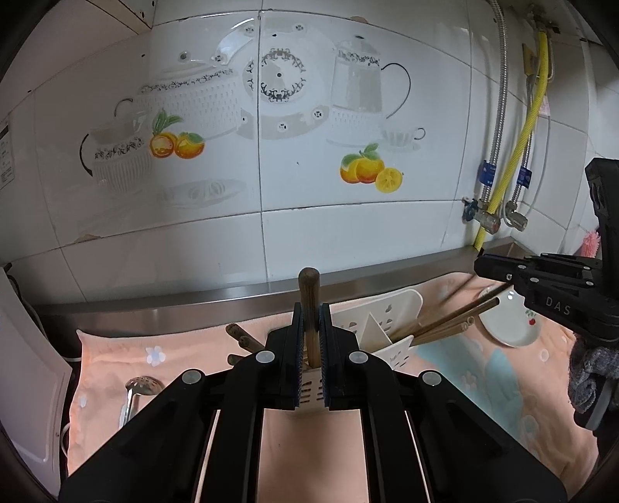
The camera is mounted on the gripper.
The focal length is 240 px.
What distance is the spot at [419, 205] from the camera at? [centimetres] Somewhere near 35.2 centimetres.
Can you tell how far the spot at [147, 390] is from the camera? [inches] 9.7 inches.
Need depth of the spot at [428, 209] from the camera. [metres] Roughly 0.362 metres from the viewpoint.
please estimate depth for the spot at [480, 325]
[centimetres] 39.4 centimetres.
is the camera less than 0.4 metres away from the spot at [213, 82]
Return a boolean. True
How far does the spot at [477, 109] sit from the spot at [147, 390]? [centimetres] My estimate is 69.7 centimetres.
